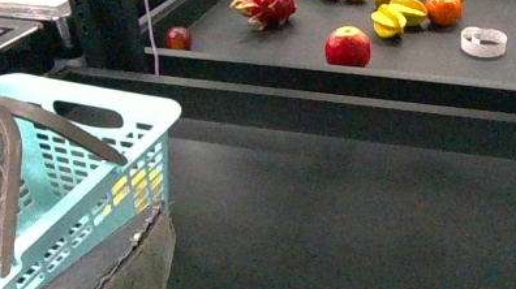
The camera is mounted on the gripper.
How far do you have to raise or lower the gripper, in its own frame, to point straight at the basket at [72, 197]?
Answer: It's 24.6cm down.
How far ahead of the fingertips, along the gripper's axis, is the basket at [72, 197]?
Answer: 28.4cm from the fingertips.
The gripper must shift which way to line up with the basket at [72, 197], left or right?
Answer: Left, as far as I can tell.
